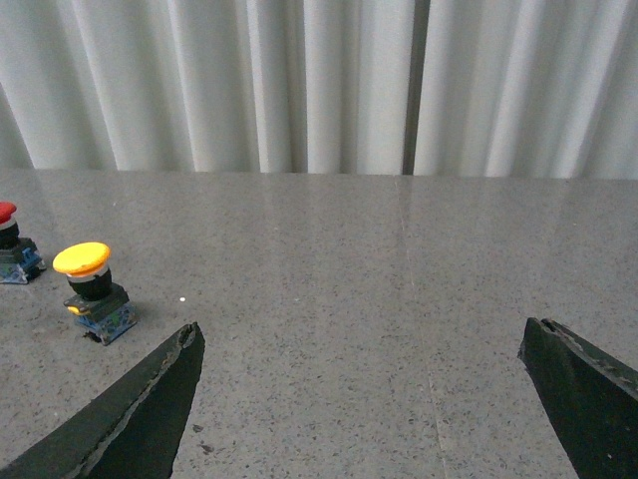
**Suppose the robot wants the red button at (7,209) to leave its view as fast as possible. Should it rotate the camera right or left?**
right

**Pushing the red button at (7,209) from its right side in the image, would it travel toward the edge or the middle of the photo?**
the edge

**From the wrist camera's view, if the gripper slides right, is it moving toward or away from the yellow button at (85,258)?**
away from

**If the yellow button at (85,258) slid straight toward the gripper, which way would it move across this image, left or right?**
right

